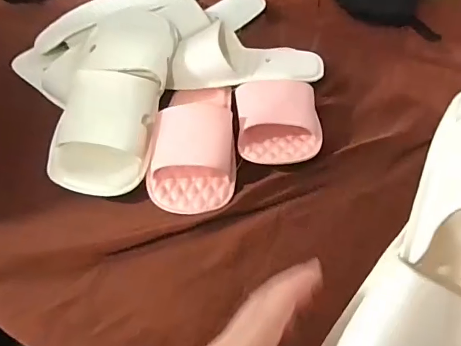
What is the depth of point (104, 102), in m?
0.484
